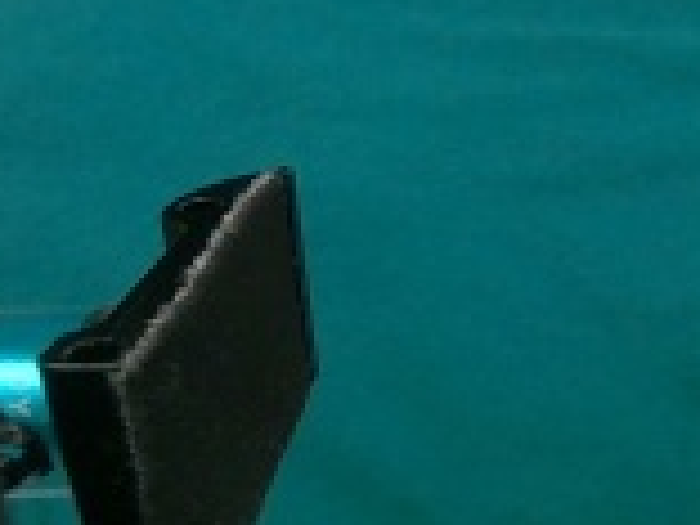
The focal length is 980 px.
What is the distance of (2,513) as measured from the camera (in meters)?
0.069

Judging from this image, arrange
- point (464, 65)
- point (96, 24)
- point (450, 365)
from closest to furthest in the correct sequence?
1. point (450, 365)
2. point (464, 65)
3. point (96, 24)

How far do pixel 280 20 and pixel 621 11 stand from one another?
9.1 cm

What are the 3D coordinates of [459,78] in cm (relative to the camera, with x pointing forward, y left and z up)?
(23.0, -2.6, 4.3)

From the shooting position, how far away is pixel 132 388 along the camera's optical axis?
77 millimetres

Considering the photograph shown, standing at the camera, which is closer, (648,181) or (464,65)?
(648,181)

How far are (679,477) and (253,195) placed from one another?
0.279ft

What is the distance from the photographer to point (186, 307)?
3.42 inches

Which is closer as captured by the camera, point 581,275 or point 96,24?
point 581,275

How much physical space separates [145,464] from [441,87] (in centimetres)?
16.5

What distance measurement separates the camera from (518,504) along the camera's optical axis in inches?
6.14

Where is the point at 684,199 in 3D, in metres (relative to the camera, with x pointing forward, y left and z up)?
(0.184, -0.066, 0.013)

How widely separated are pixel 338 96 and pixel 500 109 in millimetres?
42

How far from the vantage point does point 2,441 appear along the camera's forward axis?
8.5cm

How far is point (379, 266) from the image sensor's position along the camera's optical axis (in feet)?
0.661

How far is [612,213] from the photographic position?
0.620 feet

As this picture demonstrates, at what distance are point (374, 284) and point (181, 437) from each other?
0.116 metres

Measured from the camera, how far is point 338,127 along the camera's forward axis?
0.231 meters

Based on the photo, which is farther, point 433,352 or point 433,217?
point 433,217

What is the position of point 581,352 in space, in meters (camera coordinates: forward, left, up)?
(0.171, -0.042, -0.016)

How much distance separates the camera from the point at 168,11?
28.9 cm

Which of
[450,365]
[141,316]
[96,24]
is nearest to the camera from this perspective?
[141,316]
